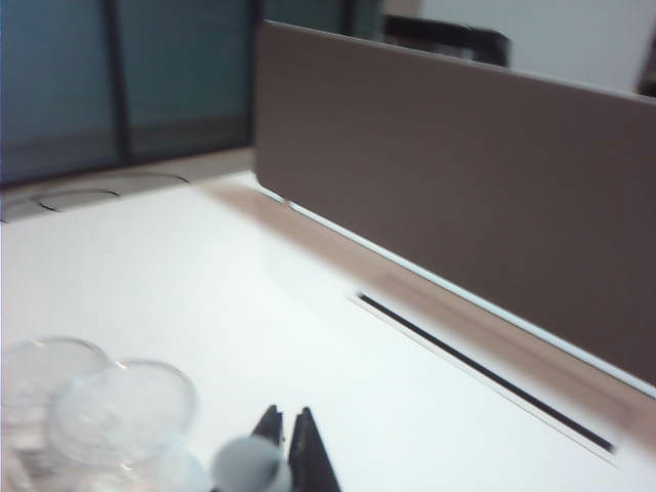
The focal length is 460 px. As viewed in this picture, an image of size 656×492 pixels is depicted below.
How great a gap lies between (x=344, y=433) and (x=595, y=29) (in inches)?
68.83

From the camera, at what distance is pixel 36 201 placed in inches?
96.56

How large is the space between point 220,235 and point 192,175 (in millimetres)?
2254

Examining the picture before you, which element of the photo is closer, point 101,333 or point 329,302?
point 101,333

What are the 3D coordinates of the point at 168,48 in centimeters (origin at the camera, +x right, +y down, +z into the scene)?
(-101.5, -120.3, 287.9)

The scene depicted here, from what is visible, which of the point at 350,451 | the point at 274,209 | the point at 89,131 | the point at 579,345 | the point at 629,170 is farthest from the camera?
the point at 89,131

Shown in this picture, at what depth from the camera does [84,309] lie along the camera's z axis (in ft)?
2.047

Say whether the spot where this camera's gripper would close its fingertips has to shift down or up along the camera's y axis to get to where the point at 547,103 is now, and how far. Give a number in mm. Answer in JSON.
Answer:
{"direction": "up", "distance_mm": 210}

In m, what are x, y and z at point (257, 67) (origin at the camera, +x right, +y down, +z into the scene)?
(-0.147, -0.343, 0.904)

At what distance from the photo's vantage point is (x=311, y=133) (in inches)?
34.03

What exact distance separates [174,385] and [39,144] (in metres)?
2.793

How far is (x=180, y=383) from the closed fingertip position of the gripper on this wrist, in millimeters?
266

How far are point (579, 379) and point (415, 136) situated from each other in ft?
1.332

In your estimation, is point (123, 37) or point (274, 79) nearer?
point (274, 79)

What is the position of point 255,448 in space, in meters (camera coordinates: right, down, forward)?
(-0.014, 0.036, 0.083)

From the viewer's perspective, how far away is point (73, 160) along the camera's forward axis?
2740 millimetres

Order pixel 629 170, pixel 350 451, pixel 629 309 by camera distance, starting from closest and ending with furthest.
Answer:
pixel 350 451, pixel 629 170, pixel 629 309

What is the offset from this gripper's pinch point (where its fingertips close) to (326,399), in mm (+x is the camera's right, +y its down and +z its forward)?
(0, 139, 437)

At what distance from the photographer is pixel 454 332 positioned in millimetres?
671

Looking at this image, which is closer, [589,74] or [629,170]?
[629,170]

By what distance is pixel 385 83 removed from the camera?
0.719 meters

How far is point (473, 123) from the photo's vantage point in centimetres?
64.3

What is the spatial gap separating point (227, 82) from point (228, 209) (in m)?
2.578

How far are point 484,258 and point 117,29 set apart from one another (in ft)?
8.878

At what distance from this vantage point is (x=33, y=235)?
775mm

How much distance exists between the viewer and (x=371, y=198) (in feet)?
2.675

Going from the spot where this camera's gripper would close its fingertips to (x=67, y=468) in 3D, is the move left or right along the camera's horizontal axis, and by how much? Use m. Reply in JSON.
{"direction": "left", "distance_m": 0.155}
